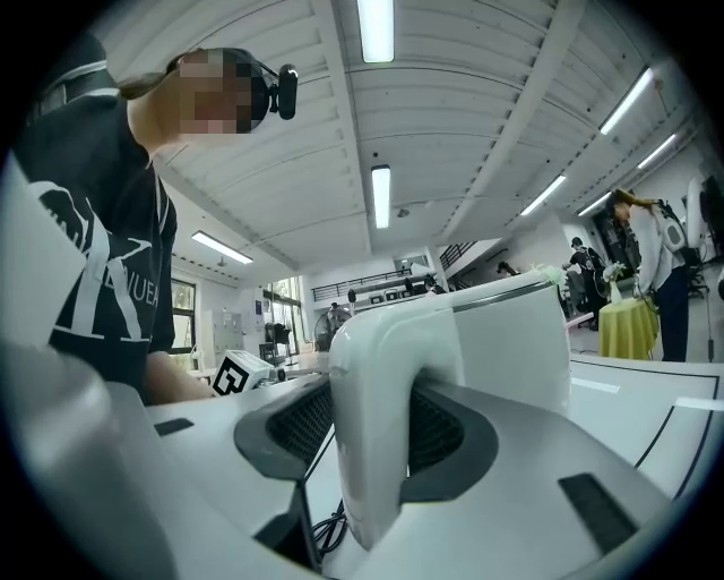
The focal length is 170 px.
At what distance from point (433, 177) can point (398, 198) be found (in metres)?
0.662

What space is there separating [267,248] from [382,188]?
8.456 ft

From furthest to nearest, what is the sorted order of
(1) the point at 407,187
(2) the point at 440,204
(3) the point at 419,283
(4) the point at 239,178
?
(3) the point at 419,283 → (2) the point at 440,204 → (1) the point at 407,187 → (4) the point at 239,178

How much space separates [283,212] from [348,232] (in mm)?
1387

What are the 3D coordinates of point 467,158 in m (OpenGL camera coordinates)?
(1.470, 1.889, -1.839)

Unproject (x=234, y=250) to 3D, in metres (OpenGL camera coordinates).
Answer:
(-2.159, 0.668, -2.411)

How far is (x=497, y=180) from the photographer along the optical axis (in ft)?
7.330

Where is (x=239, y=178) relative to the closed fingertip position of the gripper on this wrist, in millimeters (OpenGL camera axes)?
(-1532, 1440, -1490)

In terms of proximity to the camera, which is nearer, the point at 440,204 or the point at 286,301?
the point at 440,204

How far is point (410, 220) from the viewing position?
3.317 meters

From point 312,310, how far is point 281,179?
3.781 m

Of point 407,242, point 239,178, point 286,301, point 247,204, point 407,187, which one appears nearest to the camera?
point 239,178

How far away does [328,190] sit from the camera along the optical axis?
7.303ft

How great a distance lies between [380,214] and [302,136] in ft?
4.756

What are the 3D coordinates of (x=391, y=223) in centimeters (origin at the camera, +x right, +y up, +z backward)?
(57.1, 138.6, -335.7)

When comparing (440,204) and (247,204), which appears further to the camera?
(440,204)

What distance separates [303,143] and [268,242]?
7.276ft

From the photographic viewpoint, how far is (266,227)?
266.6 centimetres

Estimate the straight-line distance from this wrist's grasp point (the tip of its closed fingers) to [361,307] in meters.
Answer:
3.525

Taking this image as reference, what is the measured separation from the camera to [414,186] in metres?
2.383

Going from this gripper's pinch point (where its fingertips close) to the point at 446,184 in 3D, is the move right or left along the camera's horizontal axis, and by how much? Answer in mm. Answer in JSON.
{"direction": "right", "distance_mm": 1350}

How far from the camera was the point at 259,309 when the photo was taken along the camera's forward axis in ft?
15.666

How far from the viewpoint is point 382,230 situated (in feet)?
11.657

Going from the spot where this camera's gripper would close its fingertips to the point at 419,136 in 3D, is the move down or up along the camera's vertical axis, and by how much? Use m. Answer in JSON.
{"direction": "up", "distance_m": 1.856}

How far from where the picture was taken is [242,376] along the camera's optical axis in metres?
0.184

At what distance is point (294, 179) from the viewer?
189.4 centimetres

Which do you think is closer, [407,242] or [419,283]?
[419,283]
